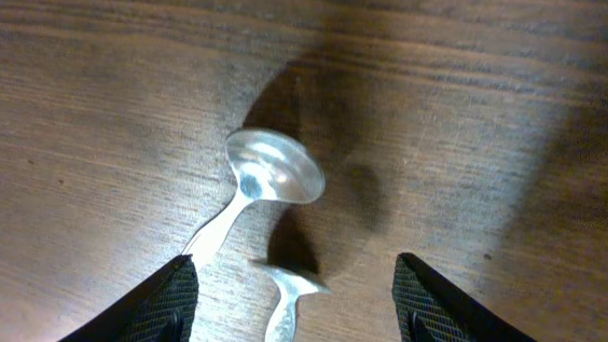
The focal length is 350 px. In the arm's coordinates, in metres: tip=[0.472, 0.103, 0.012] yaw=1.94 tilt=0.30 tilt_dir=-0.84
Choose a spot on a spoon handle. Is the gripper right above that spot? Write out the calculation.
Spoon handle: at (208, 238)
Spot straight below the gripper: (311, 224)
Gap right in the image ≈ -0.038 m
Gap up in the image ≈ -0.018 m
Image right, in the arm's axes = (cos(yaw), sin(yaw)) = (cos(1.94), sin(1.94)) = (-0.361, 0.933)
Image up, in the arm's axes = (-sin(yaw), cos(yaw)) = (-0.933, -0.361)
Move = gap right × image right + gap up × image up = -0.038 × (-0.361, 0.933) + (-0.018) × (-0.933, -0.361) = (0.031, -0.029) m
New position = tip + move = (0.472, 0.103) + (0.031, -0.029) = (0.503, 0.074) m
Distance to move = √(0.031² + (-0.029)²) = 0.042 m
Lined up (within 0.02 m)? 0.042 ≥ 0.02, so no
